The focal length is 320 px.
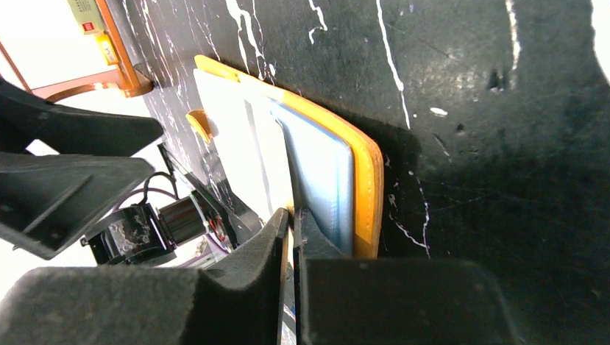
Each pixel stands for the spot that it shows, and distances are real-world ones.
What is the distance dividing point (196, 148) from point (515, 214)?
340mm

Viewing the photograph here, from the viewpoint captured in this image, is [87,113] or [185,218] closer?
[87,113]

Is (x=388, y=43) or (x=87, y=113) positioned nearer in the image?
(x=388, y=43)

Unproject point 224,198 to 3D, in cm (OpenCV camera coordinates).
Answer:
(-8.8, 2.8, 35.2)

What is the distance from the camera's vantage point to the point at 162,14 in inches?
9.63

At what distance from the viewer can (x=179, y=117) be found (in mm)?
368

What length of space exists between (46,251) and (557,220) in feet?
0.832

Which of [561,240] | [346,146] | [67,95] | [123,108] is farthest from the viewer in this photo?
[123,108]

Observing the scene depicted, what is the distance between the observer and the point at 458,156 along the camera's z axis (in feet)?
0.243

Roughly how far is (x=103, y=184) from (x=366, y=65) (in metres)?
0.189

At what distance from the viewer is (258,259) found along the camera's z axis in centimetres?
8.4

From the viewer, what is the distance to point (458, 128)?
0.071 metres

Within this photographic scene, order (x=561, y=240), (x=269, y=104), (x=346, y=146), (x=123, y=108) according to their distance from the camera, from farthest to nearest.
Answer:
1. (x=123, y=108)
2. (x=269, y=104)
3. (x=346, y=146)
4. (x=561, y=240)

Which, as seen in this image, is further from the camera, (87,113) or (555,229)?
(87,113)

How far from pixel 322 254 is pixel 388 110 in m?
0.043

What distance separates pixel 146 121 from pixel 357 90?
0.212 meters

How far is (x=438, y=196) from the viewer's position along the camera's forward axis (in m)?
0.084

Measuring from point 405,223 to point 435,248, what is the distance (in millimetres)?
12

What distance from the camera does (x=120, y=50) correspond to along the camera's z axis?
39.6cm

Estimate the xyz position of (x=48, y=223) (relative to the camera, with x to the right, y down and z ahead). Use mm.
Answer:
(-164, 32, 203)

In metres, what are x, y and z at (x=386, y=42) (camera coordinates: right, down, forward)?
(0.020, -0.032, 0.078)

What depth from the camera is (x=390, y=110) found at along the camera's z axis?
8.7cm

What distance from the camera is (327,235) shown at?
0.123 metres
